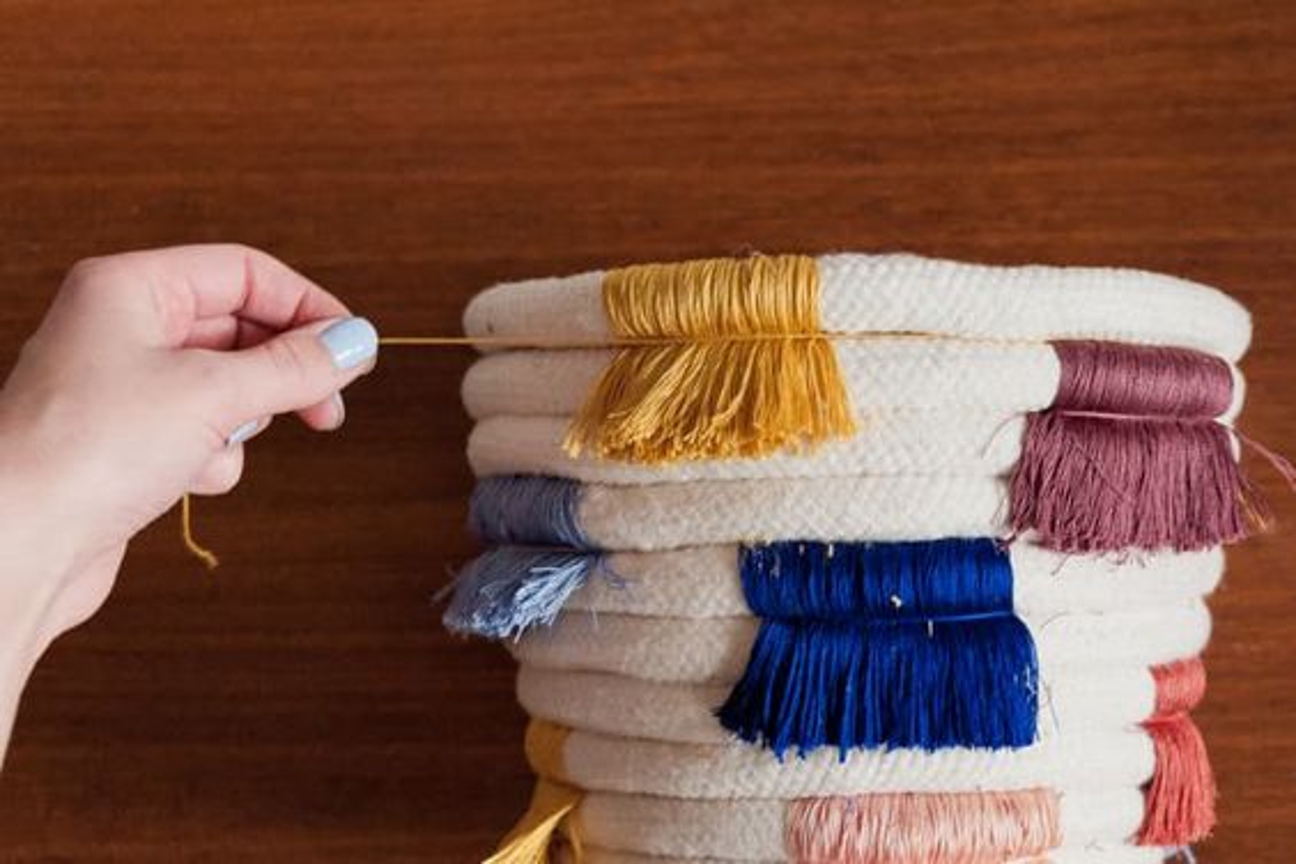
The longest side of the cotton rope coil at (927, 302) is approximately 21 cm.
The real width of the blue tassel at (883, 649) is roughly 7 cm.
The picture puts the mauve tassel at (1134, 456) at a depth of 61 cm.
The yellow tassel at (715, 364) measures 7 cm across.
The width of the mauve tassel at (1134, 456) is 6 cm.
